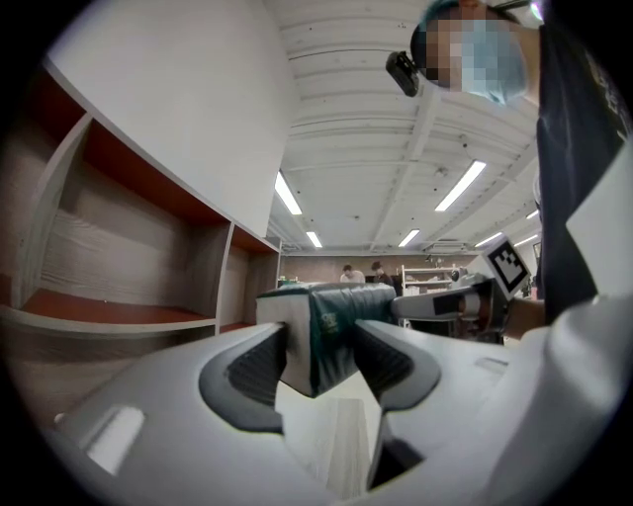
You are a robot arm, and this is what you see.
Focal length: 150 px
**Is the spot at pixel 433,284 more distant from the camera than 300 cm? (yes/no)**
Yes

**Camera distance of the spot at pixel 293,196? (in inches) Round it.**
Close to 85 in.

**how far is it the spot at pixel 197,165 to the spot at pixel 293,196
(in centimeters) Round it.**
The distance is about 196 cm.

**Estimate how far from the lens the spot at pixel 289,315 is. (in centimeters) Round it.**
11 cm or so.

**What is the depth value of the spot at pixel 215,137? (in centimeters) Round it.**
It's about 34 cm away.

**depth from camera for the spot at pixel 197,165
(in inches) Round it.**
Estimated at 12 in.

